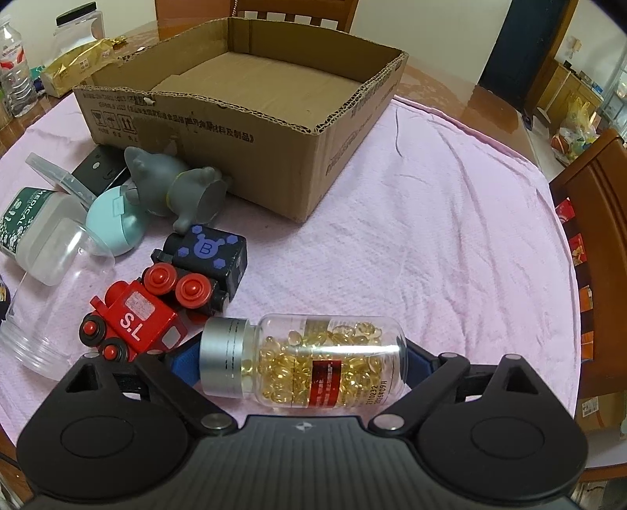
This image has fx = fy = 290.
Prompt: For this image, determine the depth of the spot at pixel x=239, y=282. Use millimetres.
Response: 174 millimeters

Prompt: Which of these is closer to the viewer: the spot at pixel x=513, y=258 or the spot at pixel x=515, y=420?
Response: The spot at pixel x=515, y=420

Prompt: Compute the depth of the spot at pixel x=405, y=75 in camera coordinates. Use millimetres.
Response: 369 millimeters

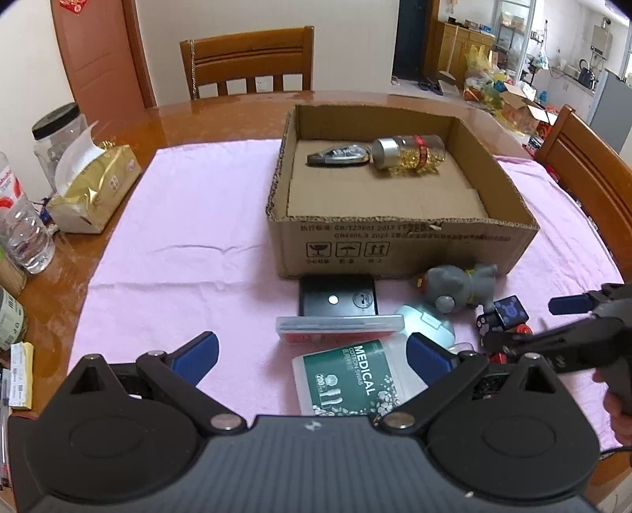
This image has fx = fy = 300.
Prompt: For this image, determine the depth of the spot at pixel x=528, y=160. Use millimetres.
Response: 428 millimeters

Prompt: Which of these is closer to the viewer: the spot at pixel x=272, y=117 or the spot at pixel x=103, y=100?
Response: The spot at pixel x=272, y=117

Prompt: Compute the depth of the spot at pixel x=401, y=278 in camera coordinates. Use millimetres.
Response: 273 millimeters

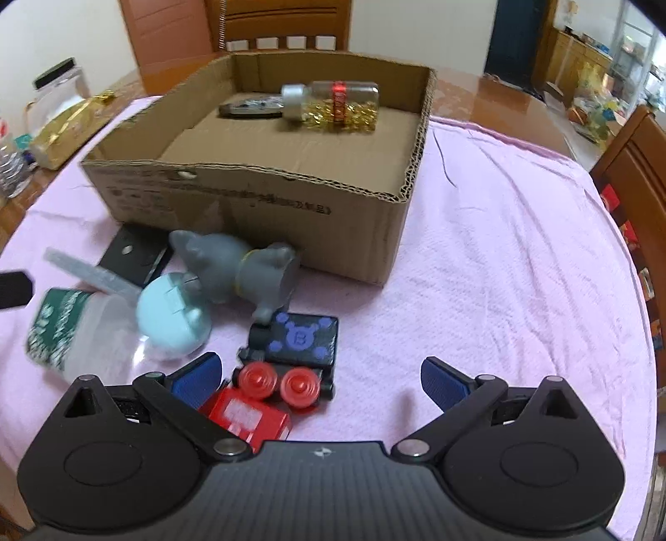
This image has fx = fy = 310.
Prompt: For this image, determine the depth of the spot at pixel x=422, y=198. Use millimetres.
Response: 244 millimeters

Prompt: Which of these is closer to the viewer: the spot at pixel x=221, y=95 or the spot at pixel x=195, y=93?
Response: The spot at pixel x=195, y=93

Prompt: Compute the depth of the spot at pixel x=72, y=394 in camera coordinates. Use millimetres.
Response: 65 millimeters

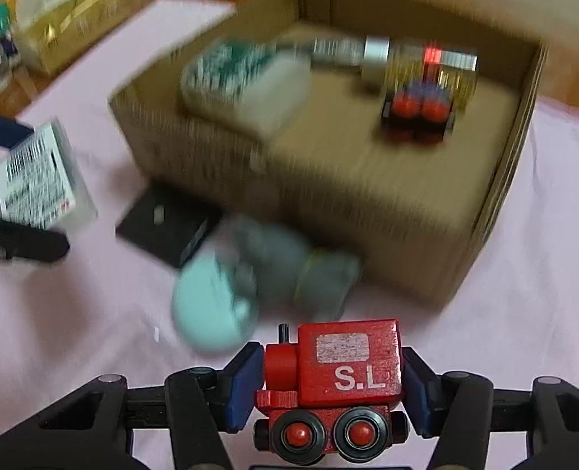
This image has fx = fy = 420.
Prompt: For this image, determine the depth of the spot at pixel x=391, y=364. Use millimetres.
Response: 121 millimeters

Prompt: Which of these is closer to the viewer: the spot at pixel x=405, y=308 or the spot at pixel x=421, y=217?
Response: The spot at pixel x=421, y=217

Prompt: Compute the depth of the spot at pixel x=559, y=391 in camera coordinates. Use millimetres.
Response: 74 millimeters

